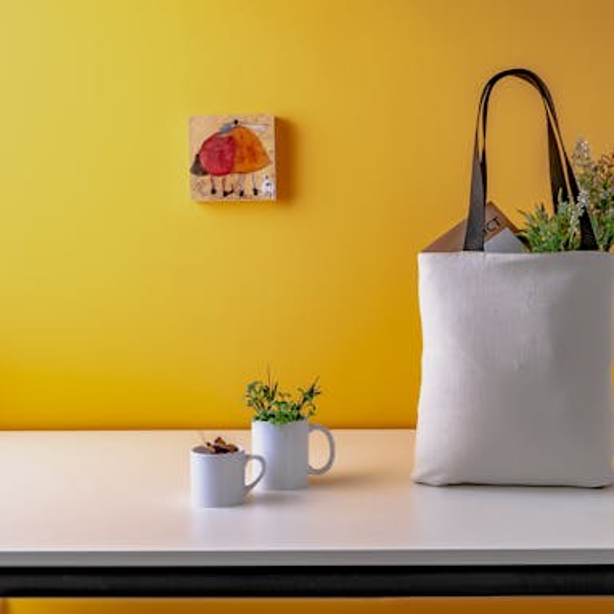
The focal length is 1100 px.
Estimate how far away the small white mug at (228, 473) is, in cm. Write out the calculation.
Endpoints: (189, 474), (265, 474)
Physical size ≈ 8.9 cm
Size in the image = 265 - 189 = 76 px
Distance = focal length × physical size / size in the image = 1100 × 8.9 / 76 = 128.8 cm
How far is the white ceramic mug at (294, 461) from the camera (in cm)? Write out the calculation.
Endpoints: (252, 451), (336, 451)
Physical size ≈ 10.7 cm
Size in the image = 336 - 252 = 84 px
Distance = focal length × physical size / size in the image = 1100 × 10.7 / 84 = 140.1 cm
